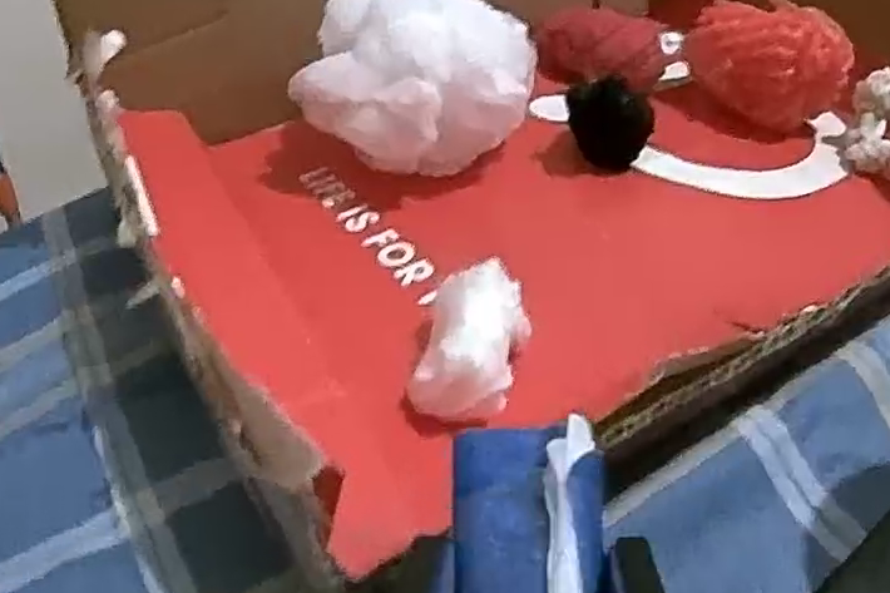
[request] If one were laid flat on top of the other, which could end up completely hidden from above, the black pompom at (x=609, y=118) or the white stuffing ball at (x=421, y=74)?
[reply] The black pompom.
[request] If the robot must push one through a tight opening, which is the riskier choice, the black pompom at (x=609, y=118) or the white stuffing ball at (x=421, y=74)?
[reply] The white stuffing ball.
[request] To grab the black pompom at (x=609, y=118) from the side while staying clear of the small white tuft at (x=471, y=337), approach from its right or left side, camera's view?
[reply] Right.
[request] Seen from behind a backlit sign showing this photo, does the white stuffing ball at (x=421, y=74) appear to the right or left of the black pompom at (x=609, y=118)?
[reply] Right.
